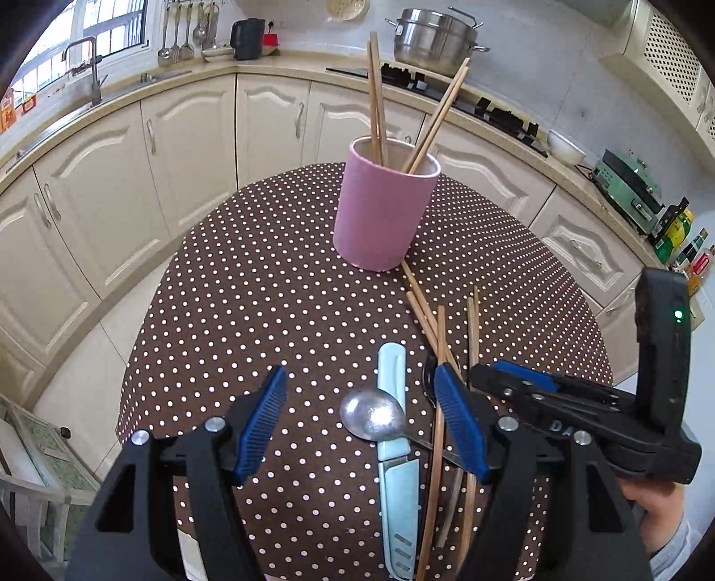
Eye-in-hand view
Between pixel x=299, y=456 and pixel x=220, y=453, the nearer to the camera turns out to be pixel x=220, y=453.
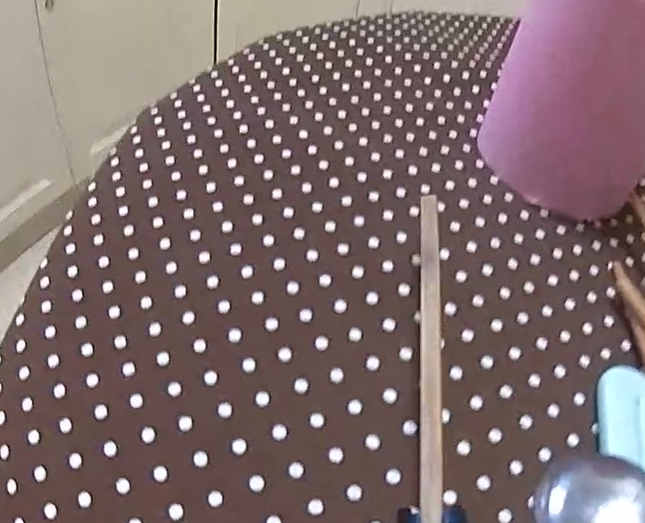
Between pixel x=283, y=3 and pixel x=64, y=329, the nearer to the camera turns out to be pixel x=64, y=329.
